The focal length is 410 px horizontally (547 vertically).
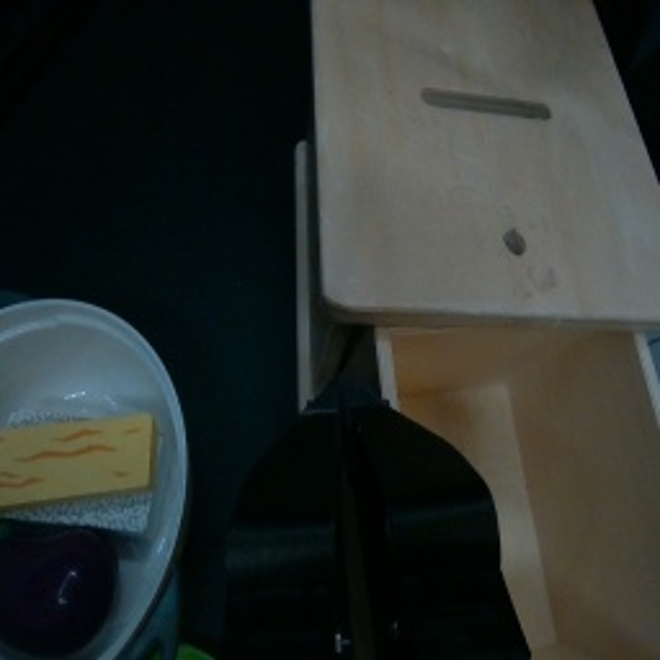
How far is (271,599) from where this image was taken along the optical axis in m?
0.070

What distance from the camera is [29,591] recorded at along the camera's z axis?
153mm

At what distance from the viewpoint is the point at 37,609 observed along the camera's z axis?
15.2 centimetres

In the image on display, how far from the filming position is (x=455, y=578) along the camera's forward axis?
0.072 metres

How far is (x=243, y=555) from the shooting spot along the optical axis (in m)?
0.070

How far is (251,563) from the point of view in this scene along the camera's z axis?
70 millimetres

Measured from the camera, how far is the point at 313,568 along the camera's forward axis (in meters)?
0.070

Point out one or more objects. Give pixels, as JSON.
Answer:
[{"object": "drawer", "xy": [478, 359]}]

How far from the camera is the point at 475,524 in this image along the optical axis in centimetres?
7.2
